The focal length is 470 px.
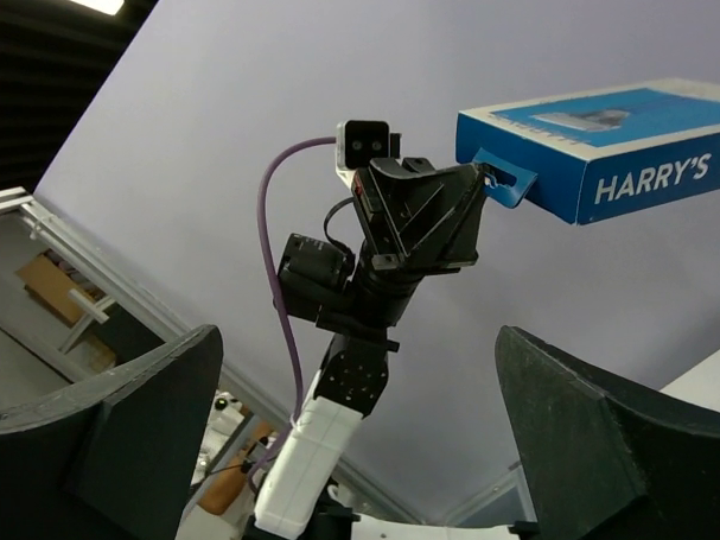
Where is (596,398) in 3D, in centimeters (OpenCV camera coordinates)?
(4.4, 2.4, 8.6)

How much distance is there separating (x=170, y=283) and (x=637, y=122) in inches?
27.54

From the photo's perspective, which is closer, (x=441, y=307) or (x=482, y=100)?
(x=482, y=100)

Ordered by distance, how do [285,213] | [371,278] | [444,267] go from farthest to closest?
[285,213] > [371,278] > [444,267]

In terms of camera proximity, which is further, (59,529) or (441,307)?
(441,307)

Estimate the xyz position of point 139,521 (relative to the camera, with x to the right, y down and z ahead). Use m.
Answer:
(-0.045, 0.051, 0.093)

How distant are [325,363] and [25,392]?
320.8 centimetres

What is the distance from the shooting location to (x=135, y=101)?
67.1cm

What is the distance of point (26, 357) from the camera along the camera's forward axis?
9.760 ft

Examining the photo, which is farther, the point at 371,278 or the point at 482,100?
the point at 482,100

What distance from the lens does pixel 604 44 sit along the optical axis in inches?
23.48

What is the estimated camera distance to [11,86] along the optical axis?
267.5 centimetres

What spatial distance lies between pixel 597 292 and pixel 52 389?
10.953 feet

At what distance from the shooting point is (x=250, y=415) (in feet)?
3.010

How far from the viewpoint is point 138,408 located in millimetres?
93

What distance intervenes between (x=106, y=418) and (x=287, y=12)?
652mm

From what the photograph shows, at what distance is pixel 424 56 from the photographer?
24.32 inches

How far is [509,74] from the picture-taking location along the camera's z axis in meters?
0.617

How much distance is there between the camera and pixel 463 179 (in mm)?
280

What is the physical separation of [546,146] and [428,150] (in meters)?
0.444

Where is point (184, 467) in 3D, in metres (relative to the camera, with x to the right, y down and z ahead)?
(-0.044, 0.050, 0.117)

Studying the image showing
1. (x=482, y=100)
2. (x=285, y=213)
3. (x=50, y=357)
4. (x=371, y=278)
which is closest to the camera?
(x=371, y=278)

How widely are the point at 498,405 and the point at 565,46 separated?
0.552m
